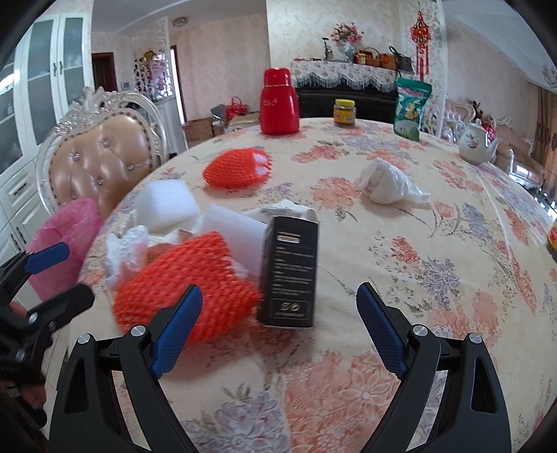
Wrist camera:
Camera-to-point at x=104, y=243 range?

28.2cm.

Where along the depth axis is the point at x=367, y=179, counting from the camera?

30.7cm.

Range to the point at x=149, y=105?

52.2cm.

Guess how far the point at x=383, y=321 is from the lens.

8.1cm.

Give me the range from the camera to the point at x=145, y=169.

60.1cm.

In this picture, how far from the camera is the point at x=252, y=378?

14.1cm.

What's the distance to the point at x=328, y=315 from the camera position?

18.4cm.

